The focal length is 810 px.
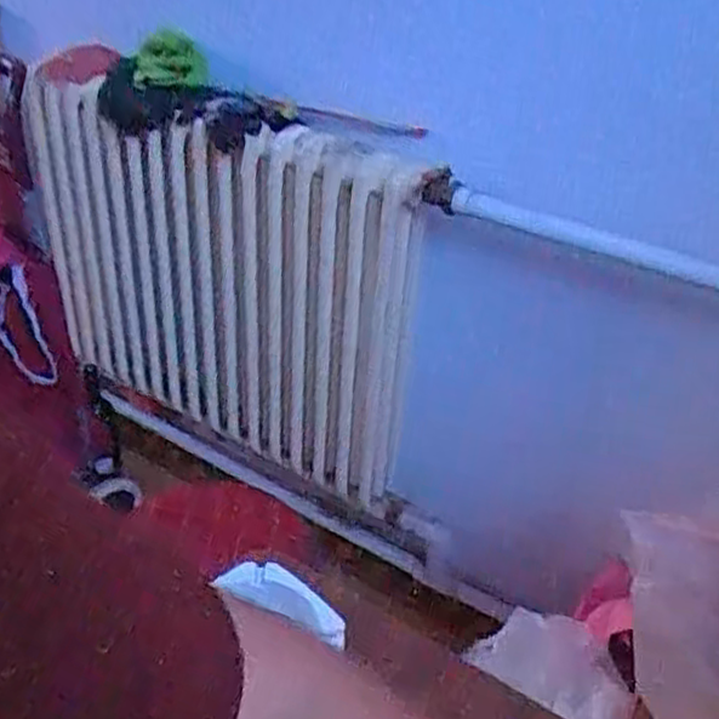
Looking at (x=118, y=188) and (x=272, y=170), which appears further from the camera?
(x=118, y=188)

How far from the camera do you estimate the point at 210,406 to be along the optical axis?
144.1 cm

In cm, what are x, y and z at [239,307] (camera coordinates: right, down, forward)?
(-19.0, -8.3, 128.6)

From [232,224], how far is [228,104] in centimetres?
19.0

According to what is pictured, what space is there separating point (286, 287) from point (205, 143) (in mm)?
239

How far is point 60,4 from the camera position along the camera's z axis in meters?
1.217

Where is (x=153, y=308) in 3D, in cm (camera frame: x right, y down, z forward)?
(-36.6, -9.0, 144.4)

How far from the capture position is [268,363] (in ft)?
4.165

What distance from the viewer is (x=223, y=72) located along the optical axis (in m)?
1.087

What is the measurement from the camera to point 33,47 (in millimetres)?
1275

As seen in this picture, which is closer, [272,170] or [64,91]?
[272,170]

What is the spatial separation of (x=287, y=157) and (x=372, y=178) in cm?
15.3

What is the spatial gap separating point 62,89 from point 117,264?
298 millimetres

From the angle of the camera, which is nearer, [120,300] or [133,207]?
[133,207]

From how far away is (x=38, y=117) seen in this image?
4.329ft

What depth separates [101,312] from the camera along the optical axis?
1.490m

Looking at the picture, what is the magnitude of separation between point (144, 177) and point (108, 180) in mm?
87

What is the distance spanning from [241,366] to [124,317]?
29.5cm

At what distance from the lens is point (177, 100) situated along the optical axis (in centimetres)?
112.8

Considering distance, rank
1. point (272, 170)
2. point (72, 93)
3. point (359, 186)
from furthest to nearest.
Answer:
point (72, 93)
point (272, 170)
point (359, 186)

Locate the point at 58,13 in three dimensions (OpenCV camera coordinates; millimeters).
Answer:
(-453, -520, 1227)

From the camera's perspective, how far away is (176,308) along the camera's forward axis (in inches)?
55.78

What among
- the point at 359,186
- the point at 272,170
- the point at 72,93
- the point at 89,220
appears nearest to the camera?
the point at 359,186
